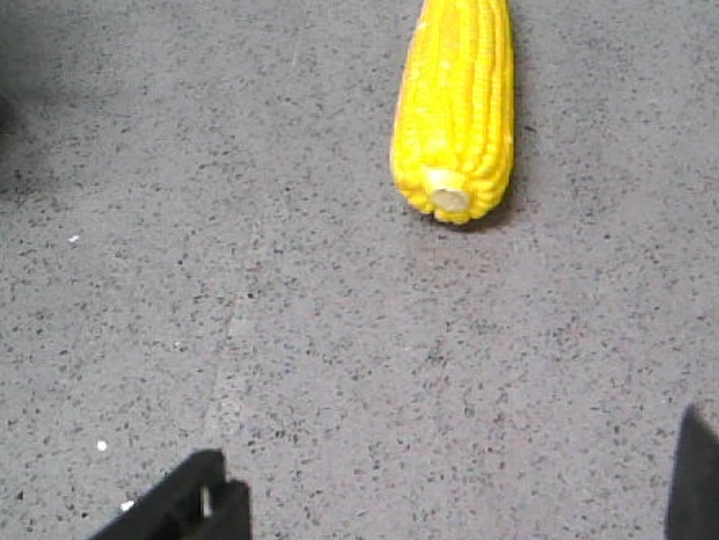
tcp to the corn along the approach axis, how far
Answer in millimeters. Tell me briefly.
That'd be 229 mm.
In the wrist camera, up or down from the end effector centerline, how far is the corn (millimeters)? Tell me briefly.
It's 15 mm up.
